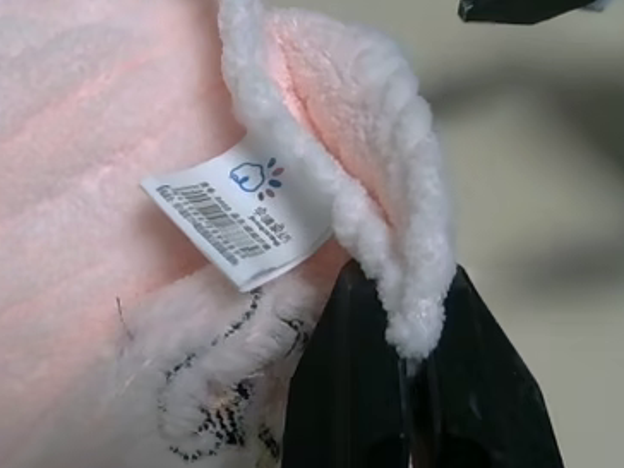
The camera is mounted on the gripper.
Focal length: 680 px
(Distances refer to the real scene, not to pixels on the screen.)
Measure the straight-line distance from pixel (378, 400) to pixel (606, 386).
approximately 129 mm
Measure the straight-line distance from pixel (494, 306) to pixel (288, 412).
approximately 127 mm
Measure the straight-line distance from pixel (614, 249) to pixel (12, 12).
approximately 191 mm
